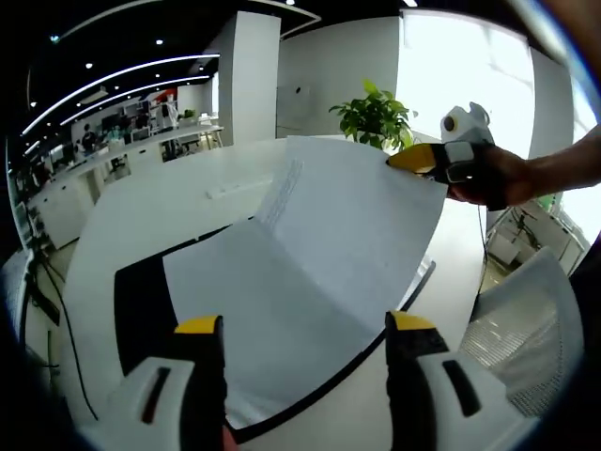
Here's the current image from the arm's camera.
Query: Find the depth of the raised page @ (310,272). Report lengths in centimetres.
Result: Roughly 26.5cm
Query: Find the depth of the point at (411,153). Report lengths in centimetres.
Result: Roughly 15.5cm
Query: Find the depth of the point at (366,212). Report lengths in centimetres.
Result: Roughly 20.6cm
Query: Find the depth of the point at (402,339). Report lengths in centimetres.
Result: Roughly 7.5cm
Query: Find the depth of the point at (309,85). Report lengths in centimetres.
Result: Roughly 266.0cm
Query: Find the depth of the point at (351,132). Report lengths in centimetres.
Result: Roughly 81.0cm
